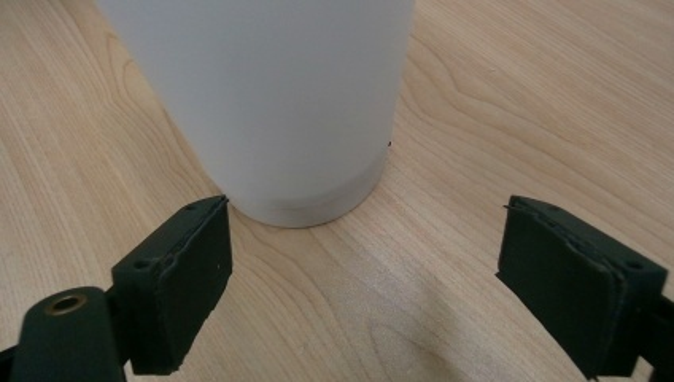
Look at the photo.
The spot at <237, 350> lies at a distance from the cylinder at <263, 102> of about 0.095 metres.
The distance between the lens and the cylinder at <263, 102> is 0.083 metres.
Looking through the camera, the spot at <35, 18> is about 0.221 metres away.
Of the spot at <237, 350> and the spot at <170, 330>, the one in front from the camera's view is the spot at <170, 330>.
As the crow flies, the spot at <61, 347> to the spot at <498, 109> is 0.189 metres.
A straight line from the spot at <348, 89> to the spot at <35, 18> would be 0.251 metres long.
